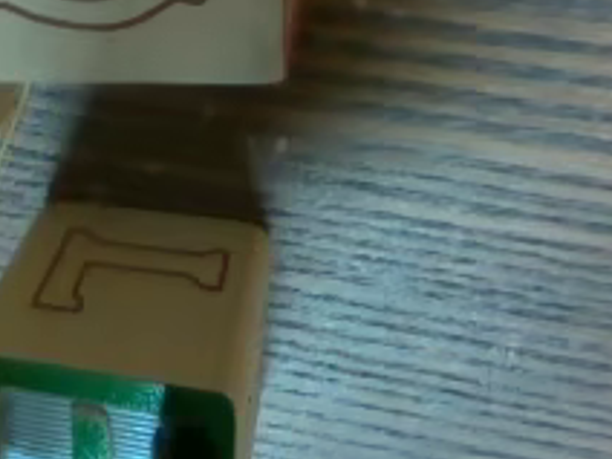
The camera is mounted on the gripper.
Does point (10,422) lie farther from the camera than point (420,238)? no
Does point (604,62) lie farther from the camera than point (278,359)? no
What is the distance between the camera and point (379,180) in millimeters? 113 mm
